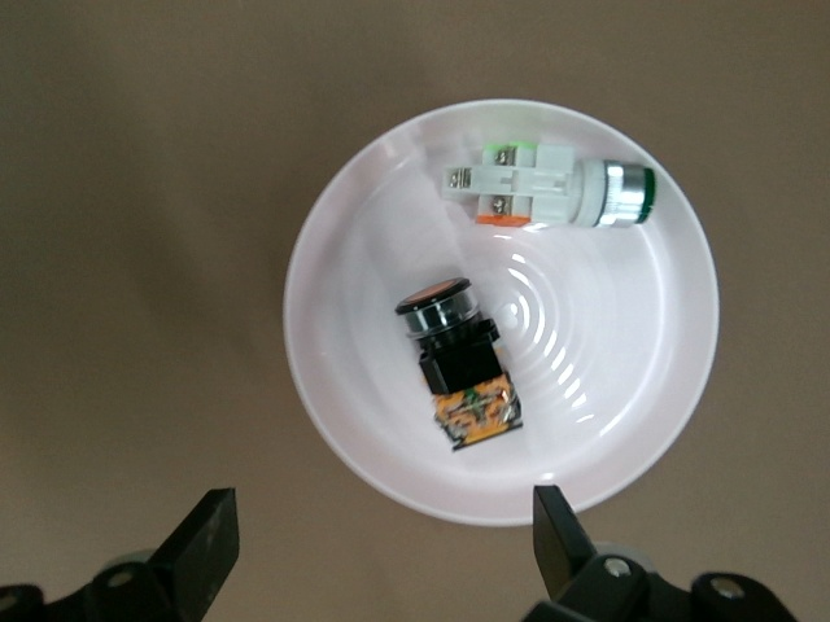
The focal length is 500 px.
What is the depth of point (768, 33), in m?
0.207
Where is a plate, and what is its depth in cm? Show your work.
Pixel: (634, 350)
Endpoints: (289, 364), (712, 259)
Size in pixels = √((712 - 289)² + (364 - 259)²) = 436 px
Real size ≈ 18.4 cm
Distance from the camera = focal length · real size / size in pixels = 500 · 18.4 / 436 = 21.1 cm
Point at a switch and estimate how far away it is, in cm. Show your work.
Pixel: (545, 188)
Endpoints: (444, 179), (655, 193)
Size in pixels = √((655 - 444)² + (193 - 179)²) = 211 px
Real size ≈ 8.2 cm
Distance from the camera = focal length · real size / size in pixels = 500 · 8.2 / 211 = 19.4 cm
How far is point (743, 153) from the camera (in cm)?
21.4
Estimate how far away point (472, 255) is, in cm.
22.4
